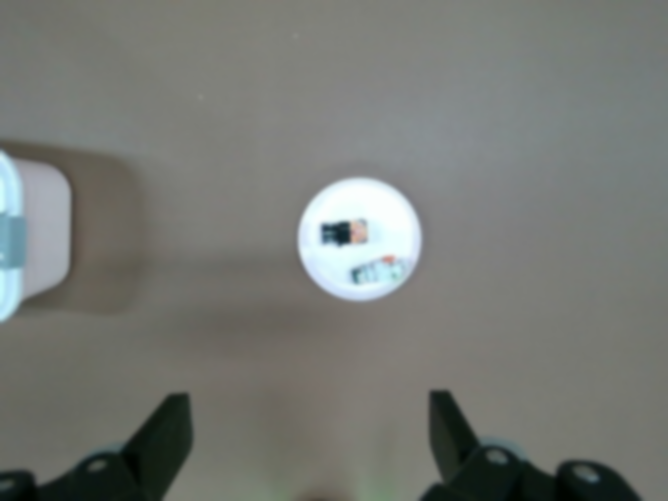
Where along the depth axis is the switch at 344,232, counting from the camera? The camera is 0.618 m from the switch at 344,232.
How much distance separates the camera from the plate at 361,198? Estimated at 0.614 m.
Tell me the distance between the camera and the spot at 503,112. Maybe 0.592 m.
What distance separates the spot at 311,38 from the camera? I'd say 0.586 m.
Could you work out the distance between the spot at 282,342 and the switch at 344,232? Roughly 0.207 m in a straight line.
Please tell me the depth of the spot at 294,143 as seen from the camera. Around 0.609 m.
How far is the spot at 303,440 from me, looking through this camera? About 0.678 m.
